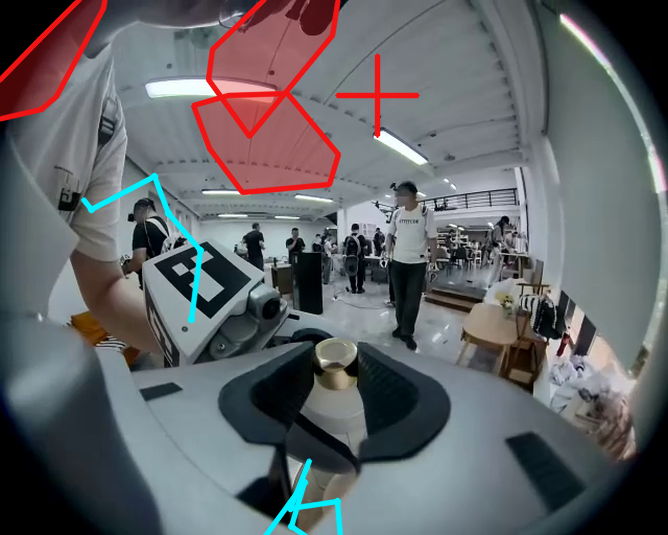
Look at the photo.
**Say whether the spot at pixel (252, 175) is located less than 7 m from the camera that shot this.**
Yes.

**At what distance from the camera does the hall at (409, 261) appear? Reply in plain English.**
The hall at (409, 261) sits about 1.62 m away.

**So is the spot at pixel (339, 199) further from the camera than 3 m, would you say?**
Yes.

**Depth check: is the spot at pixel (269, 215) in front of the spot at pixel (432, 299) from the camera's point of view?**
No.

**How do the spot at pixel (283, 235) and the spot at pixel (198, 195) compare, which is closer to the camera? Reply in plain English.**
It's the spot at pixel (198, 195).

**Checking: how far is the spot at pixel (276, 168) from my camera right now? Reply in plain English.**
Close to 2.98 m.

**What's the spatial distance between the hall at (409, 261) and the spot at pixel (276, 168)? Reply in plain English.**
I'd say 3.25 m.

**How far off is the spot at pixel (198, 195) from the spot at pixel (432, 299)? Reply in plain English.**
6.70 m

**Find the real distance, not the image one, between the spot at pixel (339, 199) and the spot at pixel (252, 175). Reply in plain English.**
2.87 m or so.

